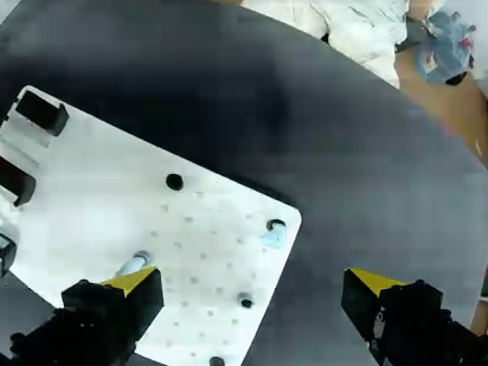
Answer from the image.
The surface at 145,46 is 0.0 cm above the table.
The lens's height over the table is 19.1 cm.
